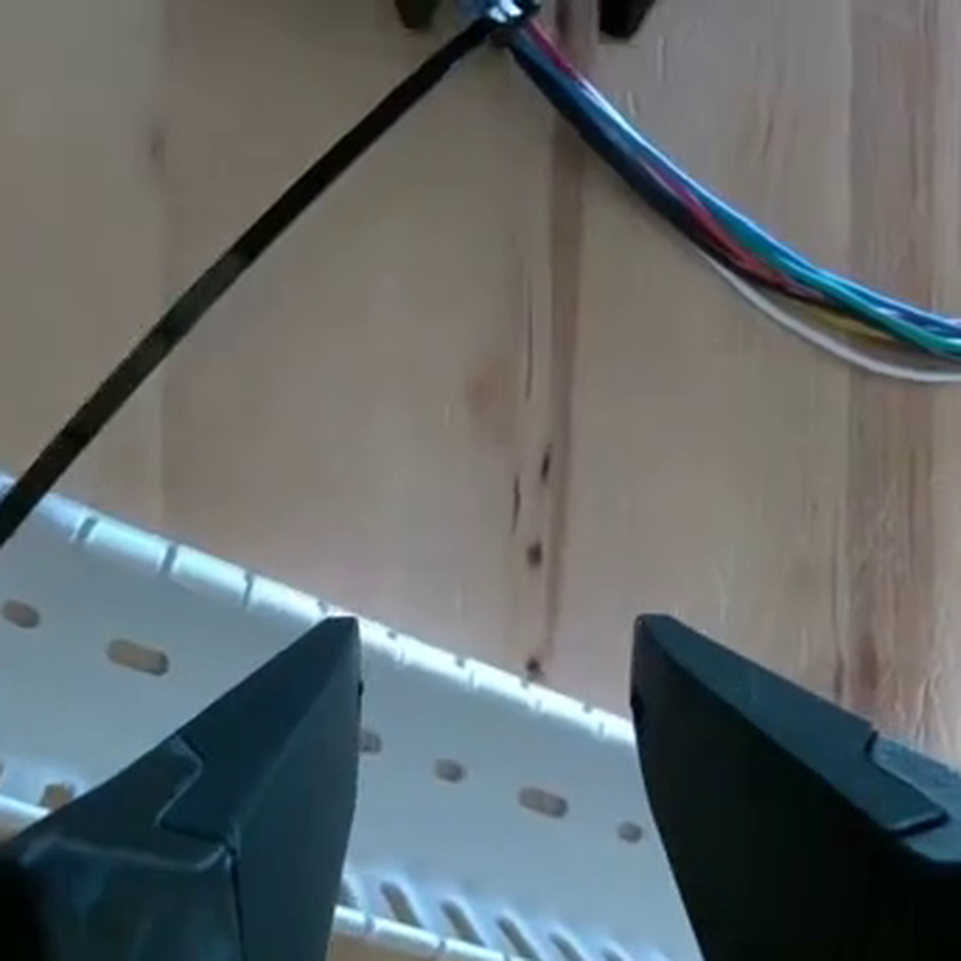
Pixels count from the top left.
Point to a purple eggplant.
I can't find the purple eggplant in this picture.
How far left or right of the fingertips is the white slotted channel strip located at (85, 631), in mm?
From here, 80 mm to the left.
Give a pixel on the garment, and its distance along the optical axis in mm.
This photo doesn't show any garment.
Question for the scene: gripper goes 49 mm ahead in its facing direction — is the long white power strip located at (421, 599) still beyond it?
I don't see the long white power strip anywhere in the frame.
